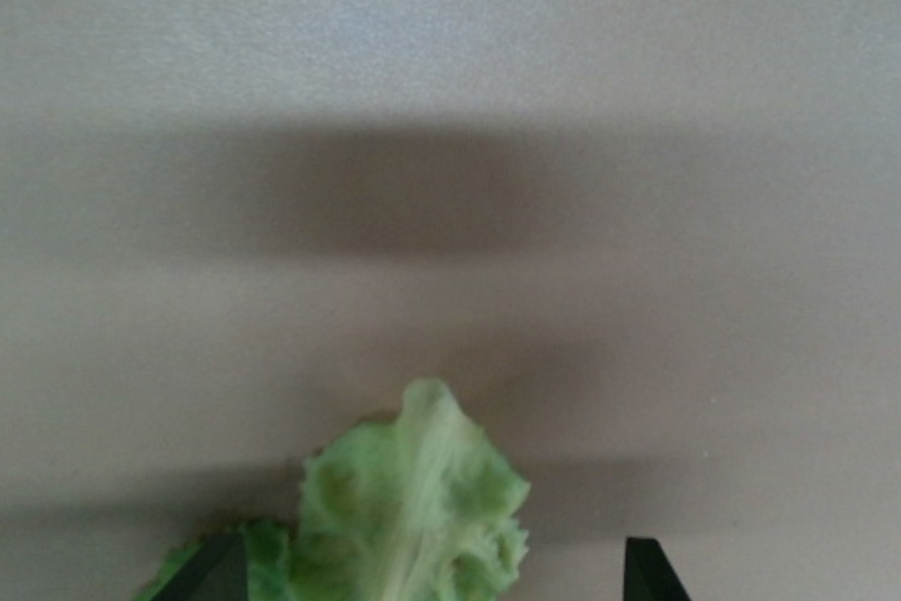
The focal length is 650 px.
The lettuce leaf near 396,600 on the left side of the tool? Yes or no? yes
